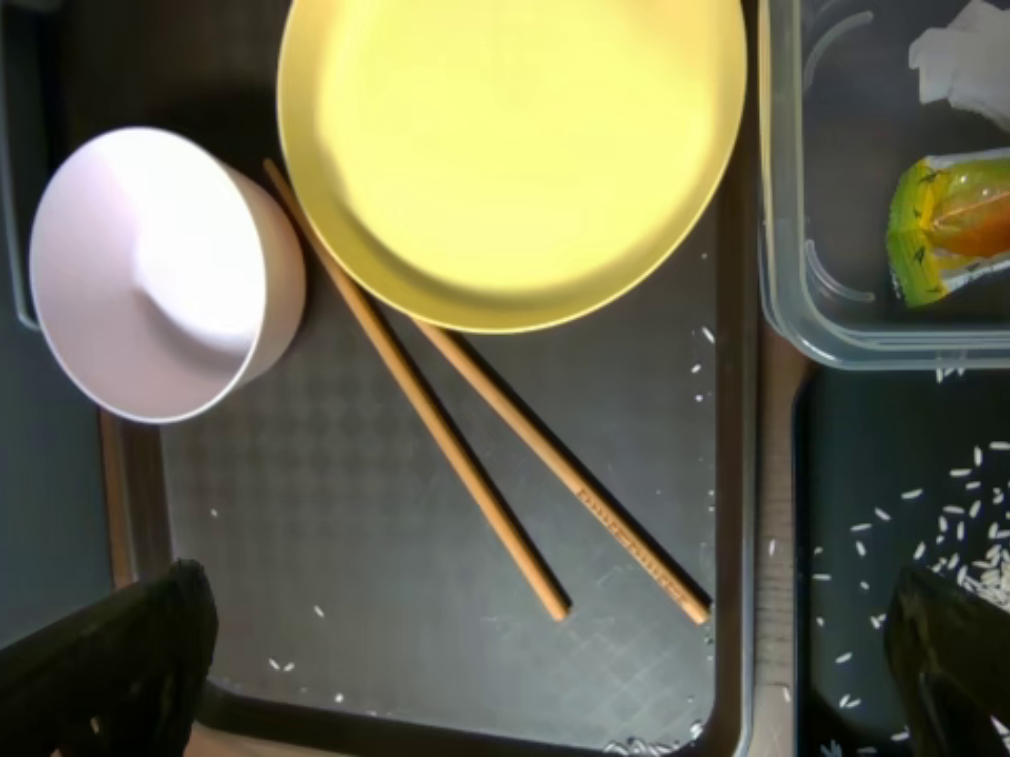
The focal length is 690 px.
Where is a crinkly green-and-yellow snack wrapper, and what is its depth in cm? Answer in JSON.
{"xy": [994, 207], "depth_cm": 21.8}
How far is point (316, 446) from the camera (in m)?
0.319
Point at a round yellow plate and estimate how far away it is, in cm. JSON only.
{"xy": [508, 127], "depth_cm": 27.4}
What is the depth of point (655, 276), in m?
0.268
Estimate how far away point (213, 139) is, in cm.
31.4
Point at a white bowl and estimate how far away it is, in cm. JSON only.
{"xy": [165, 266], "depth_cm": 32.6}
